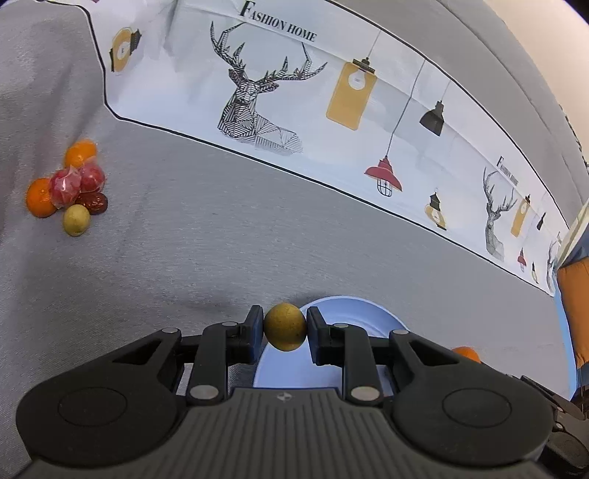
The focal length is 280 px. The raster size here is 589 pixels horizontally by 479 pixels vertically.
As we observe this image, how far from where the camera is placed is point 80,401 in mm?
44

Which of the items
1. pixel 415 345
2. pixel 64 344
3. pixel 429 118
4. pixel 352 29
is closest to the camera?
pixel 415 345

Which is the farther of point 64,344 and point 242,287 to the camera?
point 242,287

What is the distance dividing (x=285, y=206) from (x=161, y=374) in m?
0.266

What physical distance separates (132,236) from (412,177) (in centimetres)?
45.1

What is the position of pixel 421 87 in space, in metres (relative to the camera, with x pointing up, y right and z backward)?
(0.284, 0.240, -0.385)

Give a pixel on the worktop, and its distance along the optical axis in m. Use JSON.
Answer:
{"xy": [221, 240], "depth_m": 0.257}

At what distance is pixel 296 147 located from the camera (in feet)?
1.241

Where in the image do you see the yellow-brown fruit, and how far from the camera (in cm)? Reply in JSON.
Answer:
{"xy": [284, 327], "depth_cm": 13.0}

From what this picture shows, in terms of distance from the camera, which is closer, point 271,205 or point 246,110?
point 271,205

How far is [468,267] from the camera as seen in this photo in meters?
0.440

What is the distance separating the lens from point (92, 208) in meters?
0.197

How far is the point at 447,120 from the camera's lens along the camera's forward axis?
0.418m

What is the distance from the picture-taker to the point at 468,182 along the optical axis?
48.7 cm

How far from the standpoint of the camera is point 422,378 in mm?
62

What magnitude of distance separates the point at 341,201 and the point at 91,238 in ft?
0.997

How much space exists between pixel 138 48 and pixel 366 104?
36.5cm

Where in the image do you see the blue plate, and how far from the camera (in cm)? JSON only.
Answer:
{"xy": [353, 313], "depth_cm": 25.9}

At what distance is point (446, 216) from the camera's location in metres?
0.480

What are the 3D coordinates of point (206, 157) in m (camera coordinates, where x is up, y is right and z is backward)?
(0.105, -0.096, -0.302)
